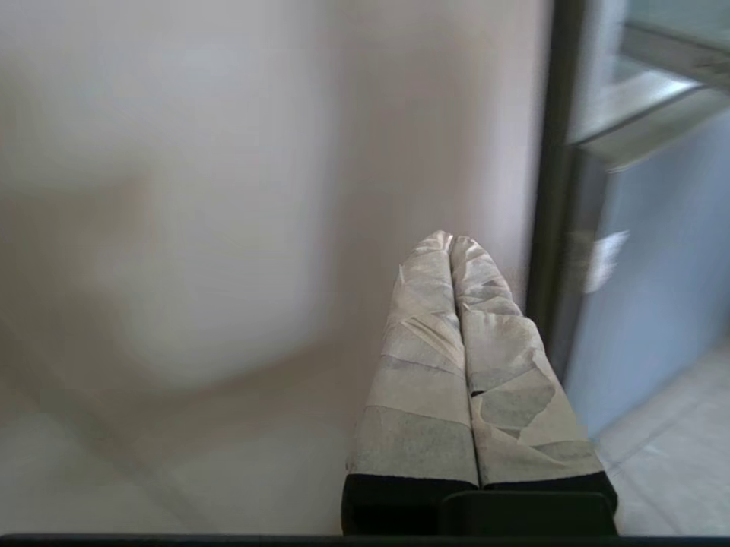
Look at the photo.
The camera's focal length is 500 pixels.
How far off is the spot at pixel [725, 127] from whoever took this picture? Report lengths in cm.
54.6 cm
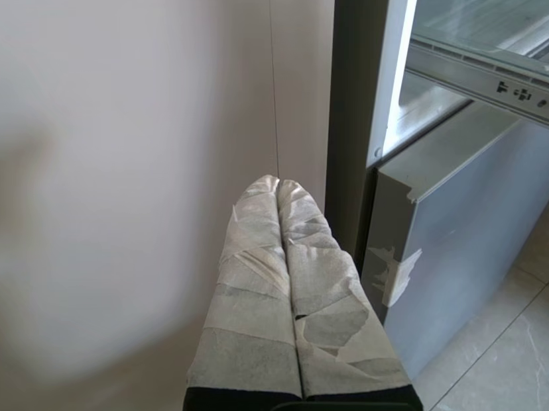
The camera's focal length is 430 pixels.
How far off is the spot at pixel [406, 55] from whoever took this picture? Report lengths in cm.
40.1 cm
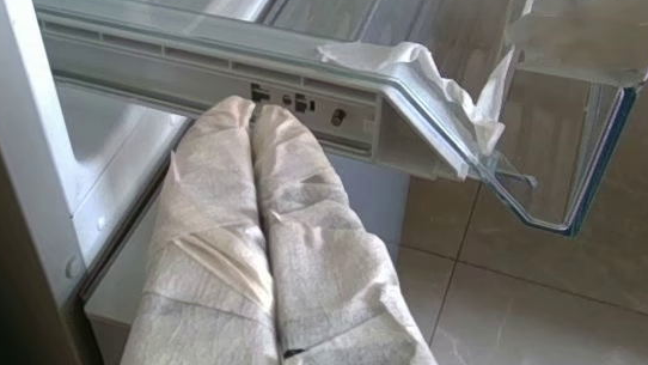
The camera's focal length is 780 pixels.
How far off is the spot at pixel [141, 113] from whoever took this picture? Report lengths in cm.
38.7 cm
